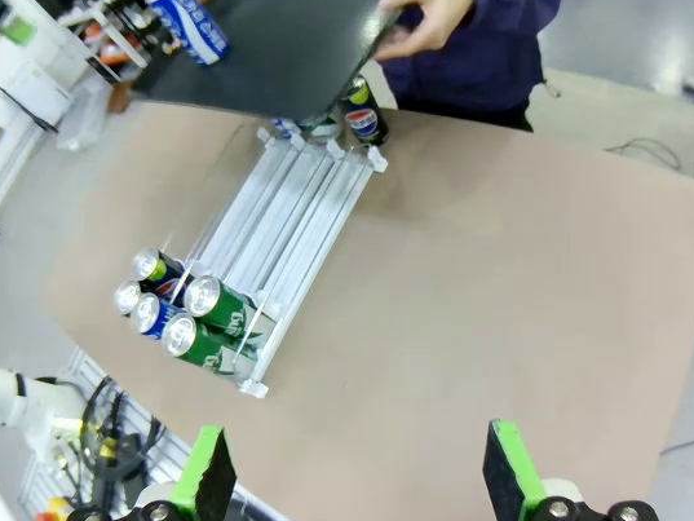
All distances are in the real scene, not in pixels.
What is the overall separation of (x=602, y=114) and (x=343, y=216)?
1.434m

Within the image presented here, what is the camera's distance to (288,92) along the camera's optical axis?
0.488 m

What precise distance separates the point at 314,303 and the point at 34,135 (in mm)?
4106

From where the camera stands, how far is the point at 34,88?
295.6cm

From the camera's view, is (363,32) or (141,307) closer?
(363,32)

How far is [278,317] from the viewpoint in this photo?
62.1cm

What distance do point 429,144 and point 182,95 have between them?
1.177 feet

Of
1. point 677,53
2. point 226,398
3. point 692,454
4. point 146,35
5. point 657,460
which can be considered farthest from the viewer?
point 146,35

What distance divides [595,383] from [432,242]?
0.267 m

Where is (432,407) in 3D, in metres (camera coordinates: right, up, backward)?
(0.096, -0.166, -0.505)

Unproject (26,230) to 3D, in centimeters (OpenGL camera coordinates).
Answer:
(-235.9, 24.6, -287.3)

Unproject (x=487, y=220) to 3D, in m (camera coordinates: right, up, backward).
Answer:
(0.179, 0.052, -0.575)

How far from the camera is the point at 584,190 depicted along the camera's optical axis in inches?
21.24

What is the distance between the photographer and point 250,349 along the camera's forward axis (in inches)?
23.11

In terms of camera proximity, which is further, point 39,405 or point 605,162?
point 39,405

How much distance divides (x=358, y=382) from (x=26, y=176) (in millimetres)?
3971

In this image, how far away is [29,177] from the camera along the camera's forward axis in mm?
3240

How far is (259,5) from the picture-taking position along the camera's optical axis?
2.017 feet

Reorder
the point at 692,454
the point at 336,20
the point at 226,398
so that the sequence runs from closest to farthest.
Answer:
1. the point at 336,20
2. the point at 226,398
3. the point at 692,454

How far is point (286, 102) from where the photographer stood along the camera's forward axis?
0.482m

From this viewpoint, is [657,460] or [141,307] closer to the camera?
[657,460]

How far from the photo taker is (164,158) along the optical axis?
0.914m

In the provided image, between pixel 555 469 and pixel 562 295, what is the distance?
0.198 meters
